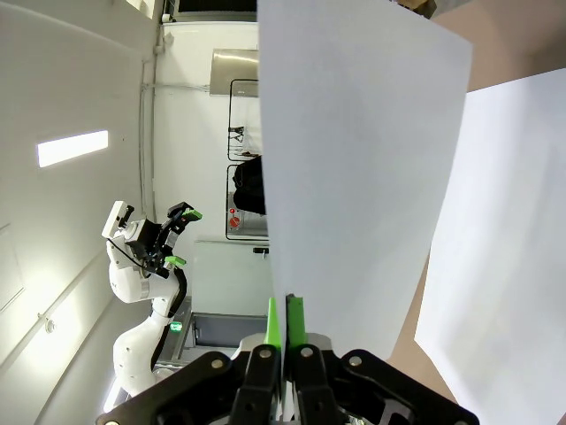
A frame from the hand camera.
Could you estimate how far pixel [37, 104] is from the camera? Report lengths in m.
1.73
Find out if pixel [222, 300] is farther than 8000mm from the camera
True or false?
false
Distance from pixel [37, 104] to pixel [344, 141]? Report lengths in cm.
259
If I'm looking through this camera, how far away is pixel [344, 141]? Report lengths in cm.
13
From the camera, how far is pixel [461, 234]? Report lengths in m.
0.29
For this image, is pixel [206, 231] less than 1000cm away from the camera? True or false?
true
